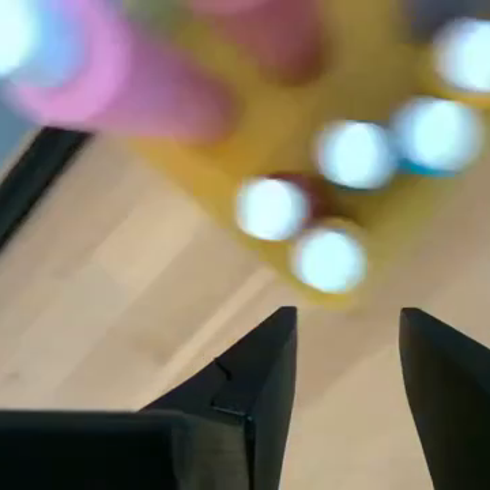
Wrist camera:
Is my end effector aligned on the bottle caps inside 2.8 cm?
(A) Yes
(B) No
A
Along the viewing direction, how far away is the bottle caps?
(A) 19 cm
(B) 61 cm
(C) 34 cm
A
